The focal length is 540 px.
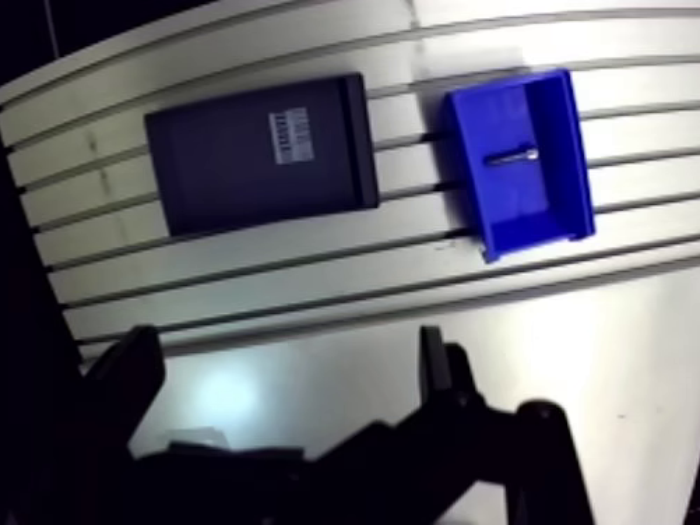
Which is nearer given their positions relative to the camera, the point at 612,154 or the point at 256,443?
the point at 612,154

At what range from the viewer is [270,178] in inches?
20.05

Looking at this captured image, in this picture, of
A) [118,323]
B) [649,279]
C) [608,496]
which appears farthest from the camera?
[608,496]

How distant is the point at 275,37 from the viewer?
1.524ft

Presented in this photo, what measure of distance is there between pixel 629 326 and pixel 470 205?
0.23 meters

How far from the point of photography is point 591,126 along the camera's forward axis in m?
0.47

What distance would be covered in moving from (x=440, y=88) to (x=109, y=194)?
35.6cm

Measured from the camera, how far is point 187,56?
474mm

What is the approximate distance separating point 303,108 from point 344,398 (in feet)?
1.04

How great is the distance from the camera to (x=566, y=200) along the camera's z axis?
0.48 m

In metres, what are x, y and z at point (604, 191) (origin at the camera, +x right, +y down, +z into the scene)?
(0.257, -0.073, 0.497)

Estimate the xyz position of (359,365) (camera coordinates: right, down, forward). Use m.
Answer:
(0.010, 0.111, 0.576)

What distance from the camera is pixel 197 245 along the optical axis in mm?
546

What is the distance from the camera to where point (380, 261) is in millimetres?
542

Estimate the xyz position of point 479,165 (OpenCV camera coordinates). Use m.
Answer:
(0.123, -0.093, 0.497)

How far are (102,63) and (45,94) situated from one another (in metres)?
0.08

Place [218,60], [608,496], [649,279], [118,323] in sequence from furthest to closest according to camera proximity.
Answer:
[608,496] > [118,323] > [649,279] > [218,60]

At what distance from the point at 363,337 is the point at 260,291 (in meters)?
0.12

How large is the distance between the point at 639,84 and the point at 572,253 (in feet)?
0.63

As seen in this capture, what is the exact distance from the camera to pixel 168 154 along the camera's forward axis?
0.50 m

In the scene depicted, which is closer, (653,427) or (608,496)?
(653,427)

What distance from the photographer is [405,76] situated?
0.47m

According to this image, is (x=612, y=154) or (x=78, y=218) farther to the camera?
(x=78, y=218)
